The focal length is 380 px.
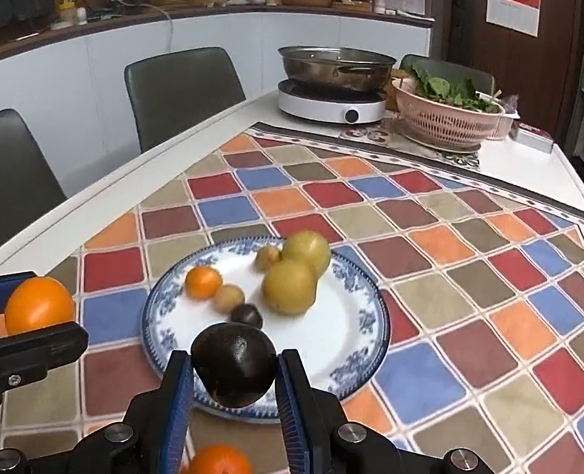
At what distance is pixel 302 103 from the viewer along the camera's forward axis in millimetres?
754

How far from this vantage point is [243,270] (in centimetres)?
38.3

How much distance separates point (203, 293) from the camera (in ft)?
1.103

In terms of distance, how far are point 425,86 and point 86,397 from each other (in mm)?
832

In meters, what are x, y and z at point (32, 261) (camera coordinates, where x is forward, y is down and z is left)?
(0.379, 0.026, 0.308)

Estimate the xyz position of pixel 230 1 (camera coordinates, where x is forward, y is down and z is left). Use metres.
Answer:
(1.800, -1.310, 0.290)

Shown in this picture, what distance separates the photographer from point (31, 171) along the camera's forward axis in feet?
2.338

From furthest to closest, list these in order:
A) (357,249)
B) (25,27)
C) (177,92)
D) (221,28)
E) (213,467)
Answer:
1. (221,28)
2. (25,27)
3. (177,92)
4. (357,249)
5. (213,467)

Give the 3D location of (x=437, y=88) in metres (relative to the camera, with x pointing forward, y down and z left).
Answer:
(0.760, -0.328, -0.332)

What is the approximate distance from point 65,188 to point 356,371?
1061 millimetres

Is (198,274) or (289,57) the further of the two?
(289,57)

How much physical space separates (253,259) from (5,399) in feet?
0.916

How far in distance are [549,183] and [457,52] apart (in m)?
1.654

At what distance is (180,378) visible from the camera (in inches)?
3.77

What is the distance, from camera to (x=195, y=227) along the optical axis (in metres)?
0.450

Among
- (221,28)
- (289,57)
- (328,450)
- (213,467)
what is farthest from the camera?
(221,28)

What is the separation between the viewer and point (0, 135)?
64.7 cm

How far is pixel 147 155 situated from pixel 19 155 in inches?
14.11

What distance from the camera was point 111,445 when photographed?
6.4 cm

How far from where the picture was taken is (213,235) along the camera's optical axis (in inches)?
17.31

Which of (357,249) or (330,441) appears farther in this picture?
(357,249)

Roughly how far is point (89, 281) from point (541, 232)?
2.030ft

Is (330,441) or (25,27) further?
(25,27)
